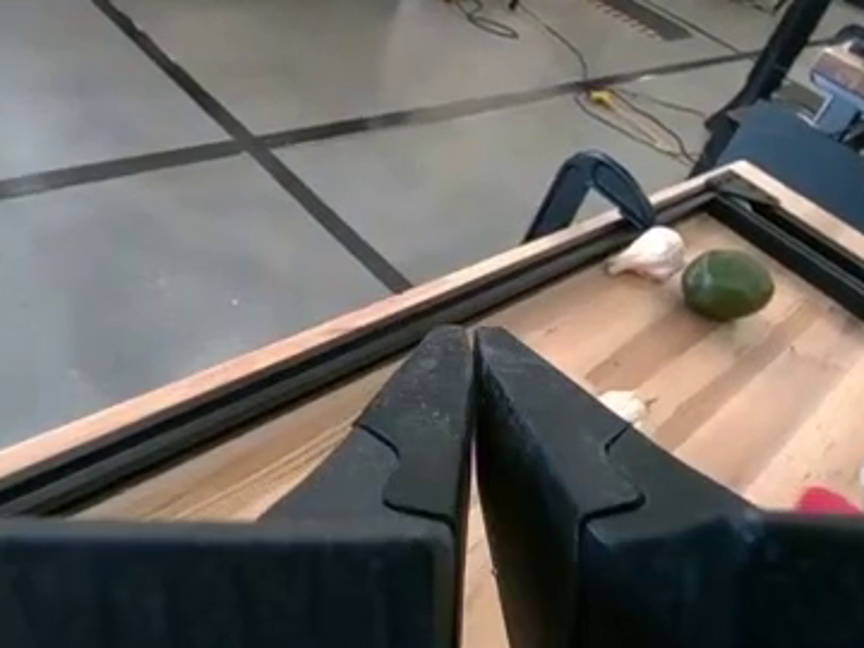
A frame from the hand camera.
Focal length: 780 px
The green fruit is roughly 2.6 inches across.
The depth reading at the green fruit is 23.2 inches.
